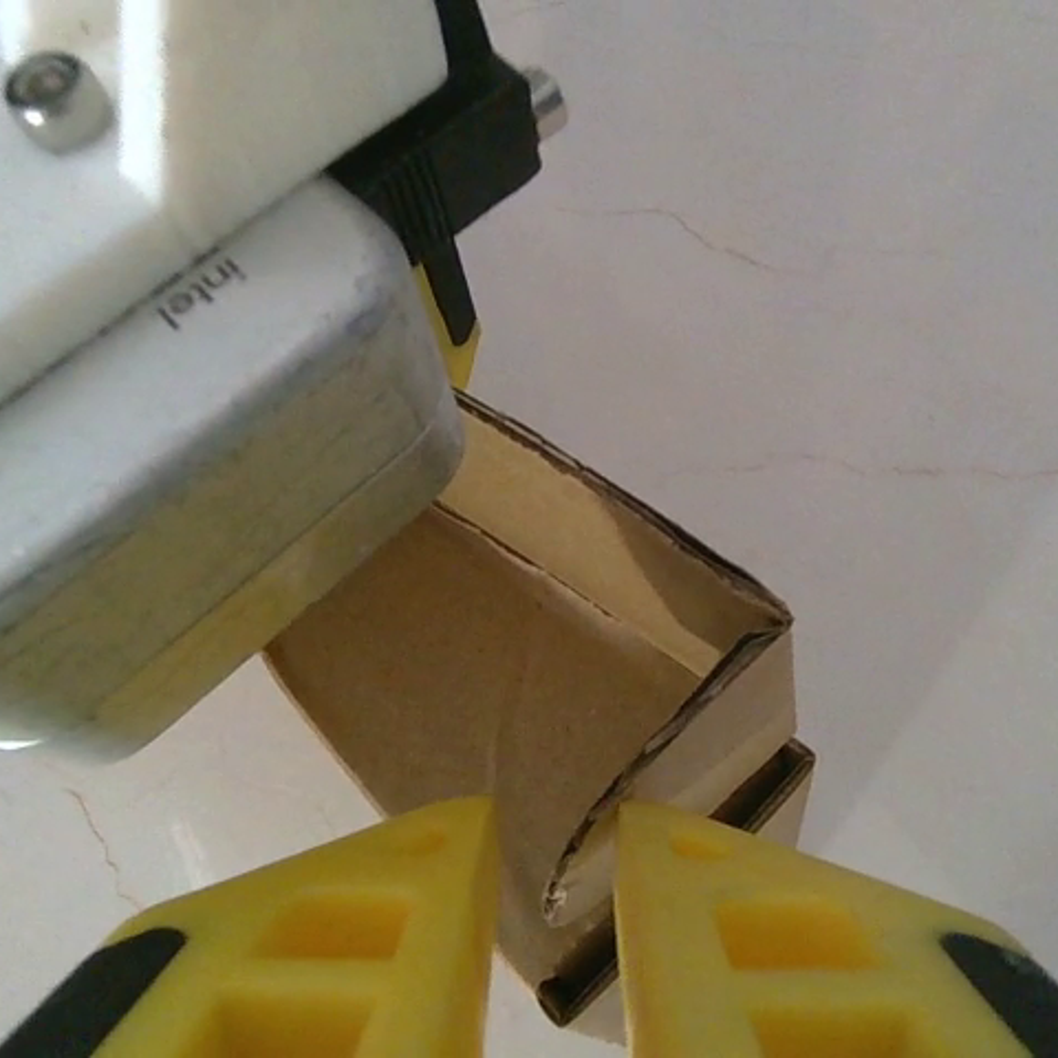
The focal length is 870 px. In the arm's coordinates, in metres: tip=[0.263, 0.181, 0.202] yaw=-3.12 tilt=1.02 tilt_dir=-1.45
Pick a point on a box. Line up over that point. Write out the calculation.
Box: at (552, 651)
Where the gripper would land: (586, 879)
Gap right in the picture: about -0.005 m
Gap up in the picture: about 0.034 m
Picture right, in the arm's axes = (cos(yaw), sin(yaw)) = (cos(-3.12), sin(-3.12)) = (-1.000, -0.022)
Picture up, in the arm's axes = (-sin(yaw), cos(yaw)) = (0.022, -1.000)
Move = gap right * picture right + gap up * picture up = -0.005 * (-1.000, -0.022) + 0.034 * (0.022, -1.000) = (0.006, -0.034) m
New position = tip + move = (0.263, 0.181) + (0.006, -0.034) = (0.269, 0.147) m
Distance to move = sqrt(0.006^2 + (-0.034)^2) = 0.035 m
Already lined up (within 0.02 m)? 0.035 >= 0.02, so no
